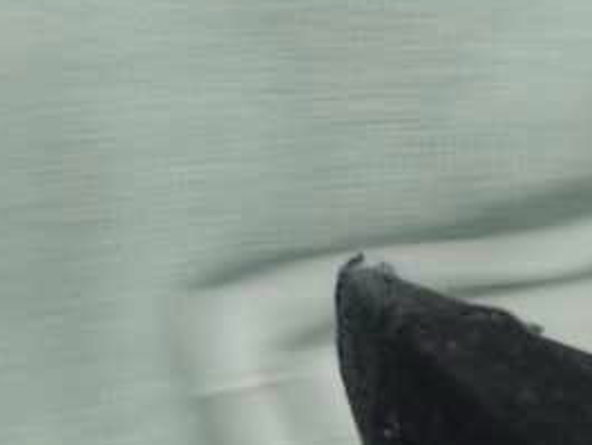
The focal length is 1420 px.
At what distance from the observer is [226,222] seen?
267 mm

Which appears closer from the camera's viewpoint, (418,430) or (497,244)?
(418,430)

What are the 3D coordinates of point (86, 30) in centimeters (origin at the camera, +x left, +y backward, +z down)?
(3.8, -25.5, -3.5)

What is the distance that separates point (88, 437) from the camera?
0.271m

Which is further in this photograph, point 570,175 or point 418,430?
point 570,175

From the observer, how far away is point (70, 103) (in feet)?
0.841

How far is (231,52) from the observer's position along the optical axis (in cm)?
26.1

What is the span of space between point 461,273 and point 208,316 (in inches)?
1.91

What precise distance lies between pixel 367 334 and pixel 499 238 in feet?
0.419

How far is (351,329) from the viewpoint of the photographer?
6.30 inches

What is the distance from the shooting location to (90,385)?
268 millimetres

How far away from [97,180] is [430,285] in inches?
2.60

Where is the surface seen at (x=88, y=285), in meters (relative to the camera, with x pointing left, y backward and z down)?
(0.039, -0.264, 0.012)

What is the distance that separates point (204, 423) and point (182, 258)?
33 mm

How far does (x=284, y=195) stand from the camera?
268 millimetres

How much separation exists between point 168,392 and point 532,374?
0.512 ft

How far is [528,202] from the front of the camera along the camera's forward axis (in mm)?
277

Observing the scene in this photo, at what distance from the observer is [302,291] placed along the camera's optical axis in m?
0.272

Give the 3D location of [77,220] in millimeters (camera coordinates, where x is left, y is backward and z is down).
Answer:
(40, -261, 0)
